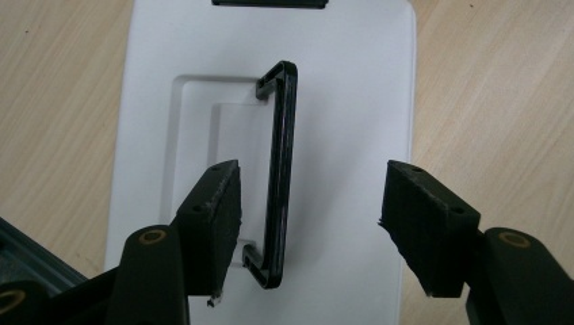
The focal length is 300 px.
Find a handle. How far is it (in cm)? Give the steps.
Pixel: (282, 168)
Edges: (261, 284), (279, 63)
Span in pixels = sqrt((279 - 261)^2 + (284 - 63)^2) = 222 px
True span: about 10.5 cm
Depth = focal length * true span / span in pixels = 300 * 10.5 / 222 = 14.2 cm
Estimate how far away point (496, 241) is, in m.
0.067
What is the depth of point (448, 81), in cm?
19.1
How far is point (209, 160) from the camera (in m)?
0.177
